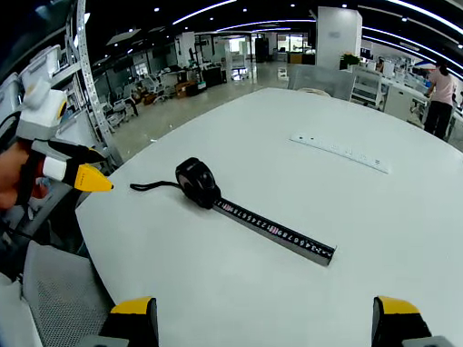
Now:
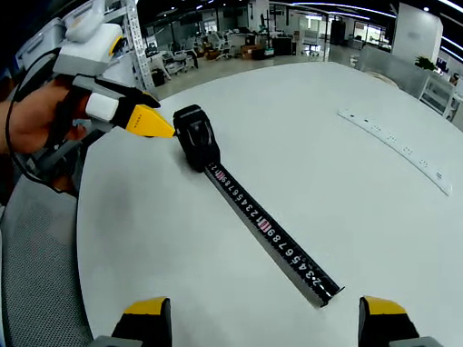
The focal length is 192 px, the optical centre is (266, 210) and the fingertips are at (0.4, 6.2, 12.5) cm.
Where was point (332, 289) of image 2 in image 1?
[331, 251]
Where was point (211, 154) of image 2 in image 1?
[215, 193]
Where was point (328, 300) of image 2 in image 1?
[330, 258]
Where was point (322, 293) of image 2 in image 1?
[326, 255]
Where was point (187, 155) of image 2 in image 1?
[194, 198]
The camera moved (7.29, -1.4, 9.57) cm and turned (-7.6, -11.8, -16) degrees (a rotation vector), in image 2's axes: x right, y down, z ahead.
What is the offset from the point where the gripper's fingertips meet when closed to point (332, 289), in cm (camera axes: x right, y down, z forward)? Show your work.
In image 1: (331, 251)
Lens distortion: too large to triangulate
Depth: about 15.9 cm
Right of the camera: about 6.1 cm
Down from the camera: about 7.2 cm
Offset = (right, down, depth) - fingertips = (6.1, 7.2, 15.9) - (0.4, 6.2, 12.5) = (5.7, 1.0, 3.4) cm
If I closed now, would that point be between the fingertips? no
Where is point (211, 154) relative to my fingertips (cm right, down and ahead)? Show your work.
In image 1: (215, 193)
Lens distortion: small
Corrected for the turn = (215, 193) rotated by (7.6, 11.8, 16) degrees = (265, 160)
Parallax in x = 265 - 211 = 54 px
Pixels from centre = 265 - 266 = -1 px
Depth = (focal length * move right - pixels from centre * move ahead) / parallax = (192 * 7.29 - (-1) * 9.57) / 54 = (1399.68 - (-9.57)) / 54 = 1409.25 / 54 = 26.1 cm
Right of the camera: about -7.9 cm
Down from the camera: about -8.0 cm
Offset = (right, down, depth) - fingertips = (-7.9, -8.0, 26.1) - (0.4, 6.2, 12.5) = (-8.3, -14.2, 13.6) cm
If I closed now, would that point be between the fingertips? no
